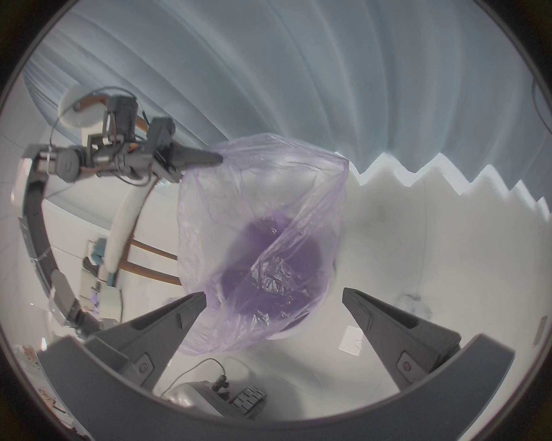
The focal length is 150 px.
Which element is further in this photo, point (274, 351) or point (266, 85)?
point (274, 351)

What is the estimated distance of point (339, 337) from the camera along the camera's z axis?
1.058 ft

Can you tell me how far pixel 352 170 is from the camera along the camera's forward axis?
1.606 ft

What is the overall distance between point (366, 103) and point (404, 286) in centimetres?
45.4

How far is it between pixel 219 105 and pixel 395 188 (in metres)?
0.61

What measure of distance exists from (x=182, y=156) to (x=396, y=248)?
20.19 inches

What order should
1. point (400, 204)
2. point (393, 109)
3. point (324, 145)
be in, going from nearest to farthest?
point (393, 109)
point (400, 204)
point (324, 145)

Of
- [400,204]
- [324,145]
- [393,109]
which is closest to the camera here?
[393,109]

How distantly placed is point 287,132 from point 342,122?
0.540ft

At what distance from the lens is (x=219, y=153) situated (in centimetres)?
19.6

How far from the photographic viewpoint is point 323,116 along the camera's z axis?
0.39 meters

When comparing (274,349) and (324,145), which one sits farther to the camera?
(324,145)

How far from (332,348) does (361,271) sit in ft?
0.75

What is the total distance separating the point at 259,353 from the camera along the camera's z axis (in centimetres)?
40.6

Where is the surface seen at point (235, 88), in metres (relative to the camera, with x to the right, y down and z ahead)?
(-0.121, -0.407, 0.350)

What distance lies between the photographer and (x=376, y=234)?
14.96 inches

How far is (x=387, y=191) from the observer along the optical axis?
0.40 metres

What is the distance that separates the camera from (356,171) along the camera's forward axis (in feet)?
1.57

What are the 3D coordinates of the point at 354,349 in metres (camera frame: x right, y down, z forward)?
(0.208, 0.335, 0.288)

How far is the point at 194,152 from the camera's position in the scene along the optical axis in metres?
0.17

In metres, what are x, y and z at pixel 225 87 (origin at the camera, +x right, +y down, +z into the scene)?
(-0.150, -0.403, 0.338)

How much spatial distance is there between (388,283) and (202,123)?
810mm

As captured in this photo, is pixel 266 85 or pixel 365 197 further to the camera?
pixel 365 197
